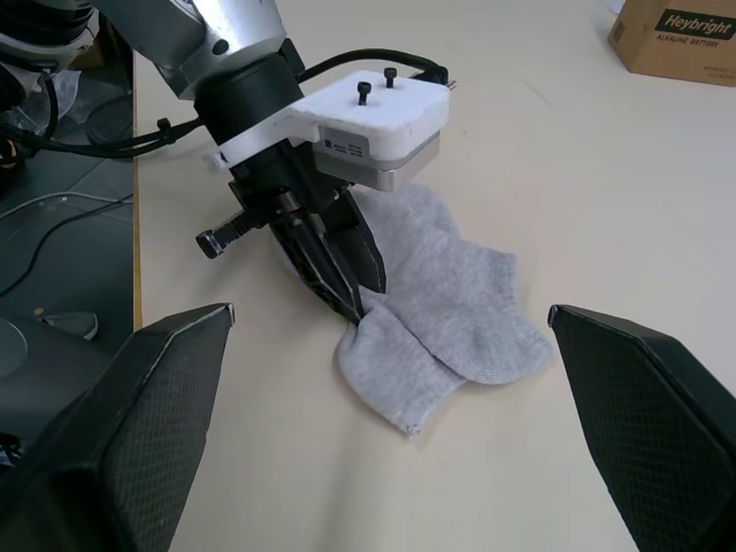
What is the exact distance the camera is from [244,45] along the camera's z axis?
0.603 feet

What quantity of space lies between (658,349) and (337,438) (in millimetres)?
156

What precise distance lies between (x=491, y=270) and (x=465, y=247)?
2.2cm

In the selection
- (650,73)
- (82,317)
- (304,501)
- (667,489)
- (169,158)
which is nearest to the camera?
(667,489)

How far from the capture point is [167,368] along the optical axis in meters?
0.07

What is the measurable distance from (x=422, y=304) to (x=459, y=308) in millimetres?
20

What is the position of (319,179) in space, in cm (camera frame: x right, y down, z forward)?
(-2.3, -4.4, 21.2)

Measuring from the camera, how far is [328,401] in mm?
211

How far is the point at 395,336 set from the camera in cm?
23.4

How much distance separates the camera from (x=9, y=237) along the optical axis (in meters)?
0.99

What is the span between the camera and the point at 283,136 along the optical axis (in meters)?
0.19

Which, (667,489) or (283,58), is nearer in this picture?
(667,489)

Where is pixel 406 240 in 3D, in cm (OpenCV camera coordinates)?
(2.4, -2.0, 27.3)

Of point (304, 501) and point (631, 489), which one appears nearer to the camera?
point (631, 489)

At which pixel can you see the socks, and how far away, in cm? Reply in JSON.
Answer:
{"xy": [442, 305], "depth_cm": 24.8}

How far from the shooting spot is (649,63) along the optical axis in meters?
0.50

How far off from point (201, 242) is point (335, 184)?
0.07 meters

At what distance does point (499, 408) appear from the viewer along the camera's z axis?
0.21 meters
